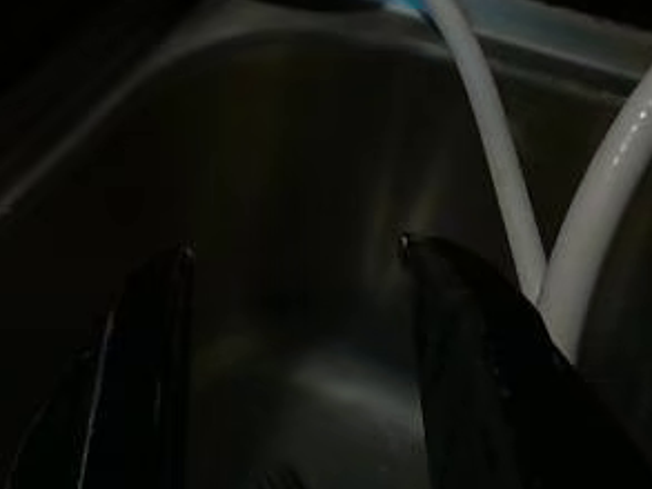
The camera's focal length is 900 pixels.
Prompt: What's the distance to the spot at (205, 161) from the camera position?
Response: 32.1 centimetres.

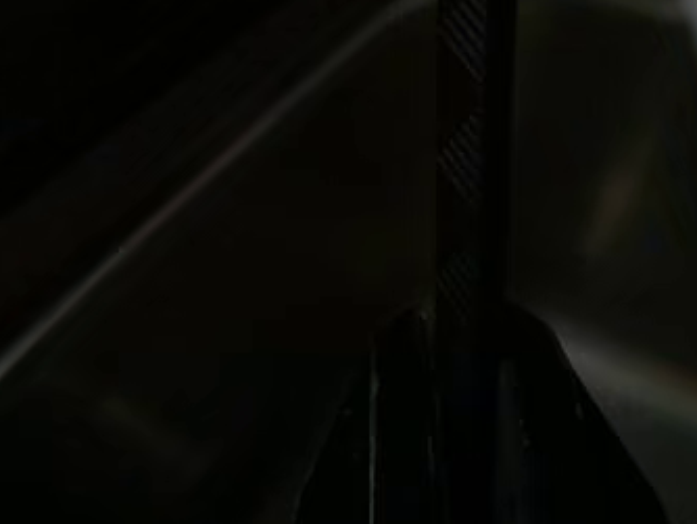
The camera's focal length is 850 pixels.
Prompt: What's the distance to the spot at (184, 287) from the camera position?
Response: 22.3 centimetres.

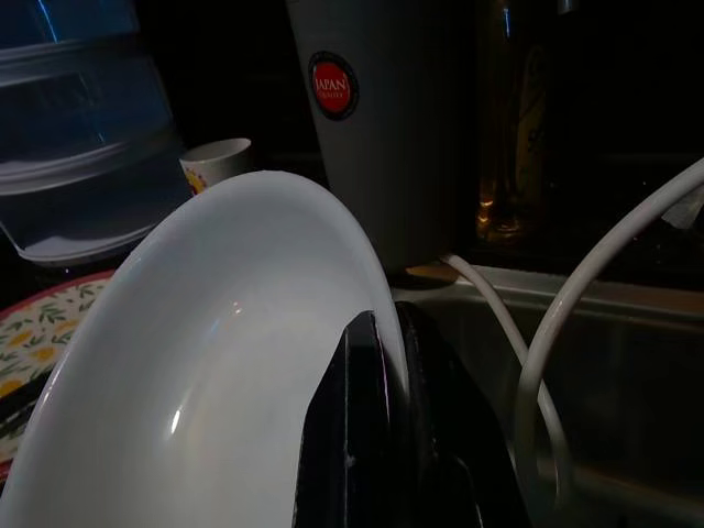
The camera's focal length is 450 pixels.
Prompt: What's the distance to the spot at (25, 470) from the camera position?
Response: 13.8 centimetres.

